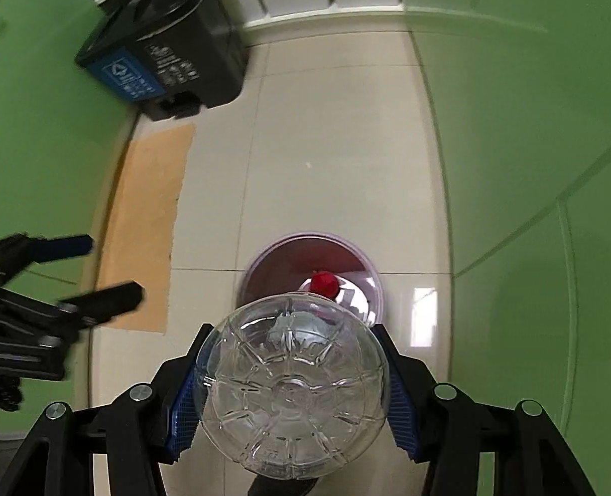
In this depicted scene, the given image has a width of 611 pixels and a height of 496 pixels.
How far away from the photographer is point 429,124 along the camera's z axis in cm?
67.1

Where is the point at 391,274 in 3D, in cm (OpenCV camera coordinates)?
(17.4, 5.2, 60.5)

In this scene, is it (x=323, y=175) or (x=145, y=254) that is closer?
(x=323, y=175)

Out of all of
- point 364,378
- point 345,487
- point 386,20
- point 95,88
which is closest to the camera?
point 364,378

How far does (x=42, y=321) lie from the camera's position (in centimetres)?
9.9

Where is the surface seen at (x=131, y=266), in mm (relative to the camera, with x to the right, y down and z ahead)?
(-479, 49, 754)

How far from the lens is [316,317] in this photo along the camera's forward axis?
100 millimetres

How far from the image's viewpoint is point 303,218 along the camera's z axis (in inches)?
26.63

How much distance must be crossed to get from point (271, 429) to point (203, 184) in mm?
760

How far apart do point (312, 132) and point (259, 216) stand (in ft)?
0.825

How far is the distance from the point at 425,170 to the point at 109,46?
0.836m

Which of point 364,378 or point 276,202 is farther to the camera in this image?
point 276,202

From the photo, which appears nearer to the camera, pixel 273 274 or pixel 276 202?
pixel 273 274

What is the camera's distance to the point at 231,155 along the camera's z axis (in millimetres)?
767

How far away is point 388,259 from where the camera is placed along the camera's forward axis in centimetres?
61.4

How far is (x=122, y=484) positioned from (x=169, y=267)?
74.9 centimetres

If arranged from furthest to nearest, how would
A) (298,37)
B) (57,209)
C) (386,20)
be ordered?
(298,37), (386,20), (57,209)

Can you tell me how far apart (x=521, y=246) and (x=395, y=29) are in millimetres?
878

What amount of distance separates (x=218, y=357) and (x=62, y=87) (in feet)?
3.030

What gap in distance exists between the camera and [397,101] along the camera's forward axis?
705 mm

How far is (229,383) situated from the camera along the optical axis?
0.089 metres

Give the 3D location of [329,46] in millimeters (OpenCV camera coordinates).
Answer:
(79, -623, 808)

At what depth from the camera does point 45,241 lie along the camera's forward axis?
0.171m
